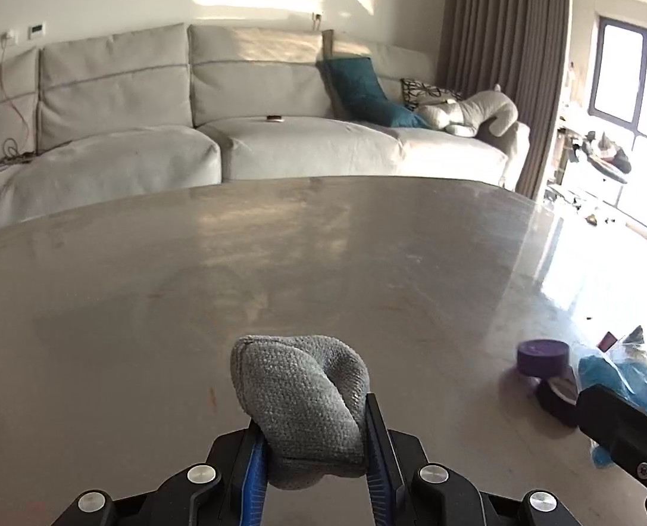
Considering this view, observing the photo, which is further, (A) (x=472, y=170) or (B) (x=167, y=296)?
(A) (x=472, y=170)

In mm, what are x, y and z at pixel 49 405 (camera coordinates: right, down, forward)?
(-187, 89, 184)

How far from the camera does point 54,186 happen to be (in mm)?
871

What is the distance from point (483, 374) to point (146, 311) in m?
0.282

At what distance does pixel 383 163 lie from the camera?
1.421m

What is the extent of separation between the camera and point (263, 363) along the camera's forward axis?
104mm

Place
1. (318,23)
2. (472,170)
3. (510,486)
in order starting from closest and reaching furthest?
(510,486) < (472,170) < (318,23)

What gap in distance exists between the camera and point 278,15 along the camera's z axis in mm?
1776

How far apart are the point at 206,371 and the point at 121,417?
0.222ft

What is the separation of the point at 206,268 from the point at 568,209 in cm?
328.9

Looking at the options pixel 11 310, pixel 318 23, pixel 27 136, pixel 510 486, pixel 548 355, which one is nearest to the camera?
pixel 510 486

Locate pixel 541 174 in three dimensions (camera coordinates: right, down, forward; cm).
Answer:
(132.4, -58.5, 191.8)

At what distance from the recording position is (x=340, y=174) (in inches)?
52.97

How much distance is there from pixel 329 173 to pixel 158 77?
3.086ft

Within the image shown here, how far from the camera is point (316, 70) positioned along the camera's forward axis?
1.772 metres

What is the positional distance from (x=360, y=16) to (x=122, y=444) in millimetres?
2541

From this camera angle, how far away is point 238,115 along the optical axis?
63.19 inches

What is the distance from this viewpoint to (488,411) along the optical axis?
0.224m

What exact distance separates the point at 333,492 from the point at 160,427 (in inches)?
4.31

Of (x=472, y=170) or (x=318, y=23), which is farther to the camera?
(x=318, y=23)

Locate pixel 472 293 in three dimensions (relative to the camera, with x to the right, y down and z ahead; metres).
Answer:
(0.158, 0.028, 0.365)

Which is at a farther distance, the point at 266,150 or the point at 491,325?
the point at 266,150

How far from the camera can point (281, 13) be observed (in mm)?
1780
